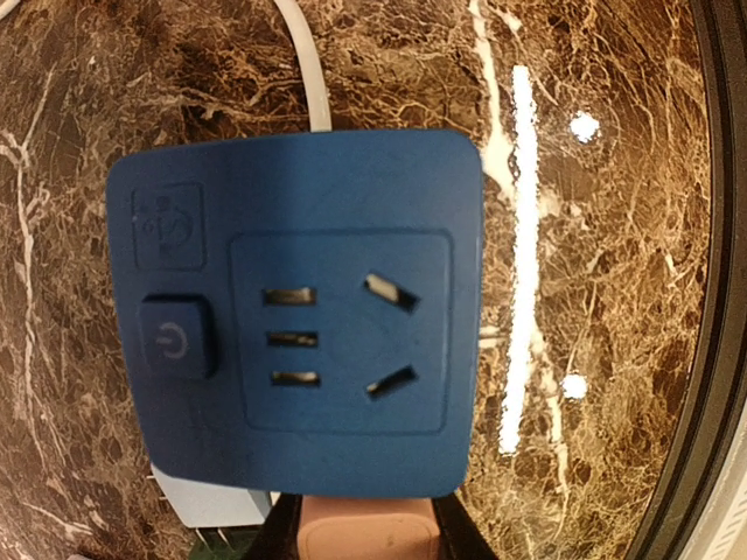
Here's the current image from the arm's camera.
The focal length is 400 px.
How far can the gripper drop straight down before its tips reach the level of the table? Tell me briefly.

The fingertips are 6.4 cm off the table.

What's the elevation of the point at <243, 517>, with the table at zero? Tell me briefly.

The point at <243, 517> is 2.6 cm above the table.

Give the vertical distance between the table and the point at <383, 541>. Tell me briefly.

The point at <383, 541> is 8.9 cm above the table.

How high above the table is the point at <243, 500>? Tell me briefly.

The point at <243, 500> is 2.7 cm above the table.

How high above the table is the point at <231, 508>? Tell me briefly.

The point at <231, 508> is 2.6 cm above the table.

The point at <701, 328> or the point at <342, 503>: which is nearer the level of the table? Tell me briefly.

The one that's lower is the point at <701, 328>.

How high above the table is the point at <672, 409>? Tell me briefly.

Relative to the table, the height of the point at <672, 409> is 0.0 cm.

